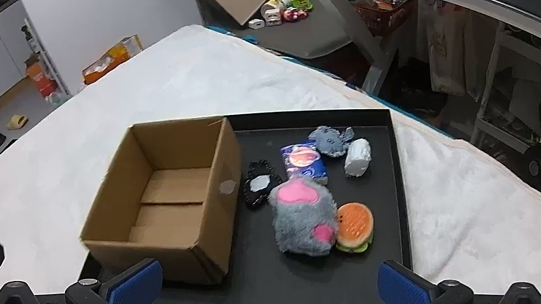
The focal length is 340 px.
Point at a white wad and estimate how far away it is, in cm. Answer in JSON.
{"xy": [358, 157], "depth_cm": 42.9}
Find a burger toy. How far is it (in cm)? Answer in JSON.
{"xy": [356, 228], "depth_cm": 37.3}
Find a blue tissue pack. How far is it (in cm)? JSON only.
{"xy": [303, 159], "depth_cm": 46.6}
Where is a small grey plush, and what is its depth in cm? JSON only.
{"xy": [330, 139], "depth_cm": 48.1}
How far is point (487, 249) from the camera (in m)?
0.34
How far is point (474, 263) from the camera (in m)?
0.34
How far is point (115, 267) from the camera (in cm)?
38.3
